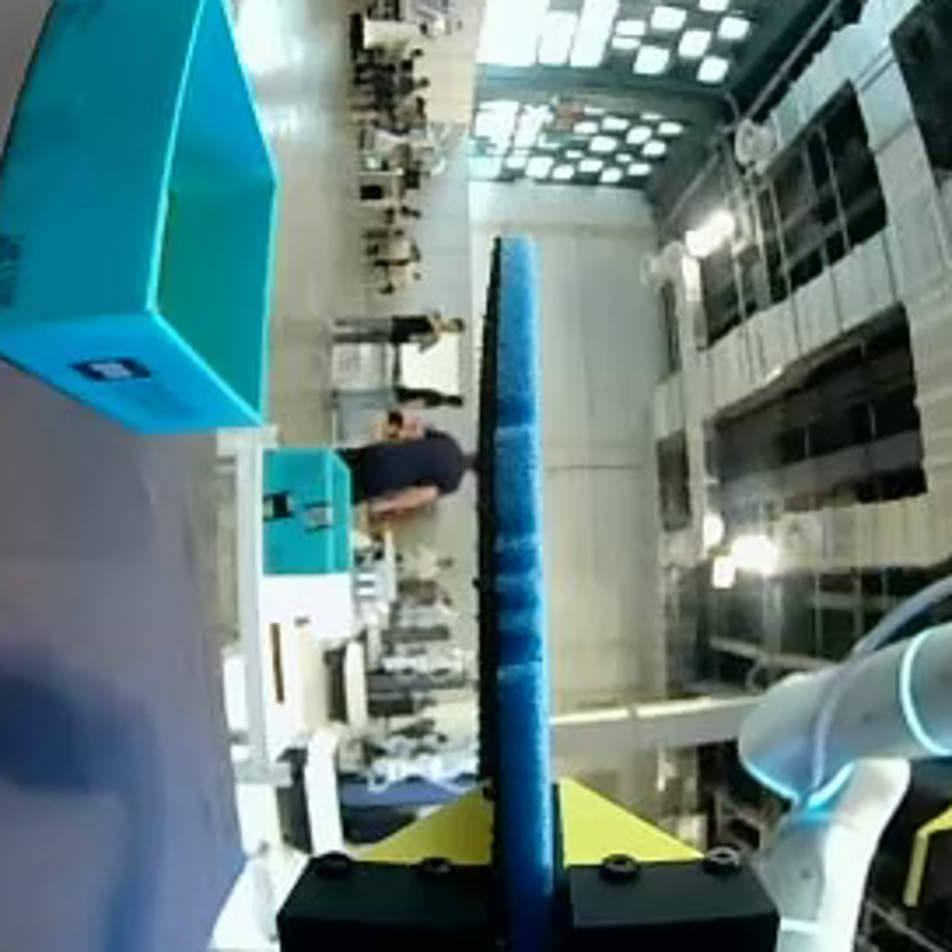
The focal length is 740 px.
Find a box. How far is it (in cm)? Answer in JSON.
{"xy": [306, 481], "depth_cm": 159.1}
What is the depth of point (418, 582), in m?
6.65
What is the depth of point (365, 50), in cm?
661.8
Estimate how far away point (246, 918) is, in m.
2.71
